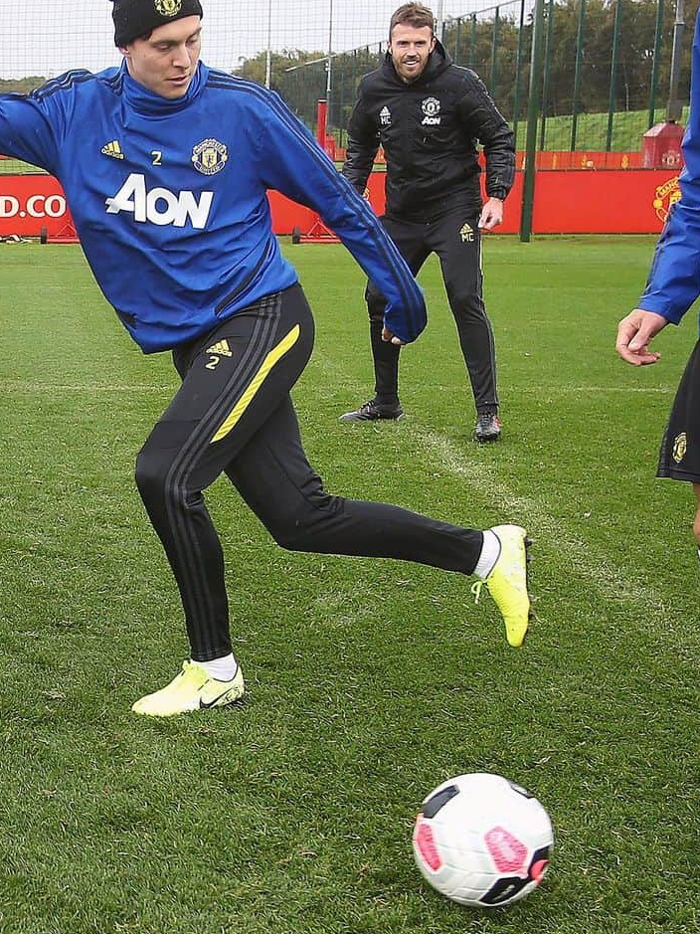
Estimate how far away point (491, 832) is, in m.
2.436
